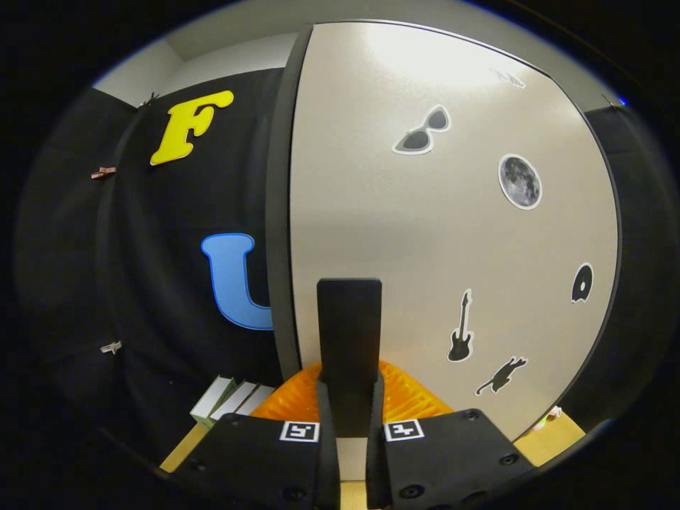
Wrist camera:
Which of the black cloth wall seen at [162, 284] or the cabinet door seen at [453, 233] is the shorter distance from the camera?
The cabinet door
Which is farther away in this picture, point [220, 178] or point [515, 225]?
Point [220, 178]
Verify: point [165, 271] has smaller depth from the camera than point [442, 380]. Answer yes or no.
No
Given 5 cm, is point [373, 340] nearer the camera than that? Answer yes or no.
No
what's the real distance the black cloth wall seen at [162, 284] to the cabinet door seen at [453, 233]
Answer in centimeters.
79.0 cm
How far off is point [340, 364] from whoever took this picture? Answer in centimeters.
11.3 cm
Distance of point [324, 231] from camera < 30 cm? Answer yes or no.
Yes
